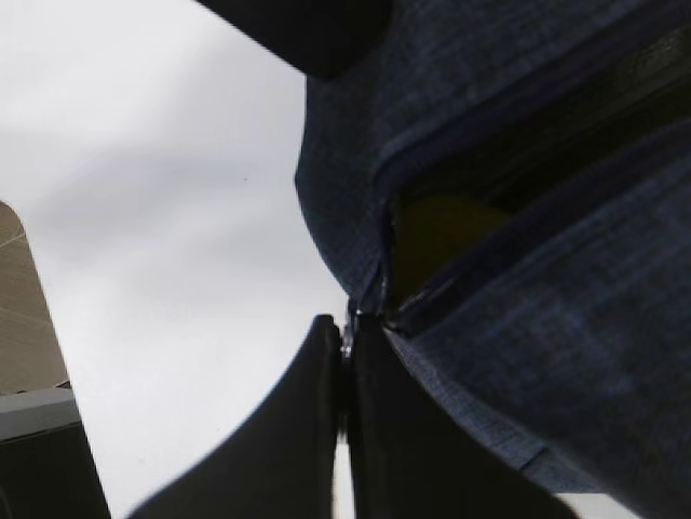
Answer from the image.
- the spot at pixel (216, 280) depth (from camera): 11 in
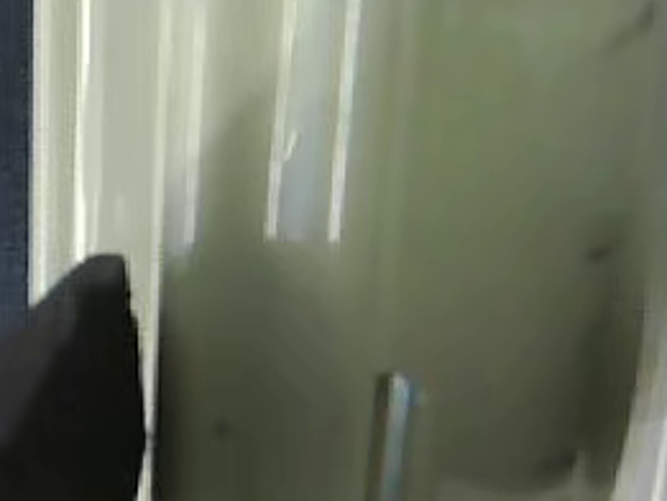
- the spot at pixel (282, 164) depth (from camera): 4 in
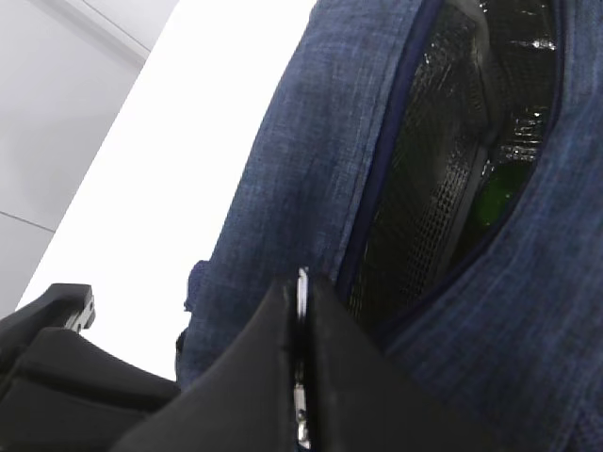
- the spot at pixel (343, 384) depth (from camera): 3 in
